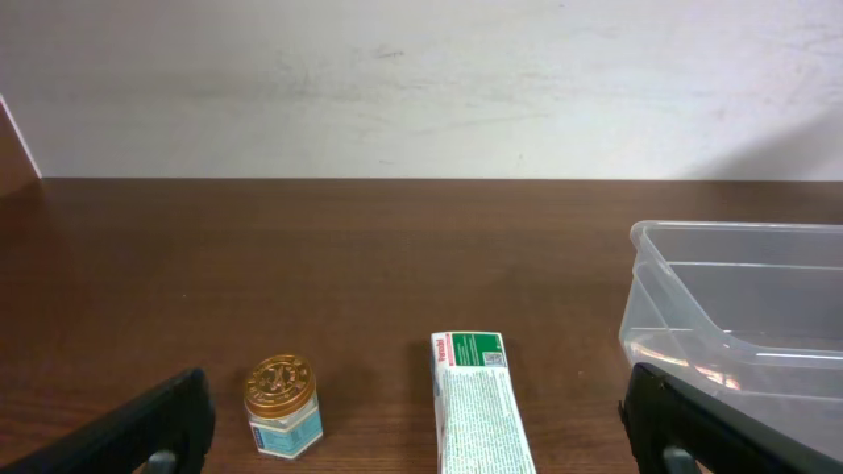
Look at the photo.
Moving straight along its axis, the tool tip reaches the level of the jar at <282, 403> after 0.102 metres.
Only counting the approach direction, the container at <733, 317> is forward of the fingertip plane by 0.212 metres.
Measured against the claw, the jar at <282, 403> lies left.
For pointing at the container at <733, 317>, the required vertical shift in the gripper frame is down.
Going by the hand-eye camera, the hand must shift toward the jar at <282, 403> down.
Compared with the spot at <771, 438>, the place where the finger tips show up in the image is higher.
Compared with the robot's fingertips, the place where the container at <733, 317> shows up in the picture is higher.
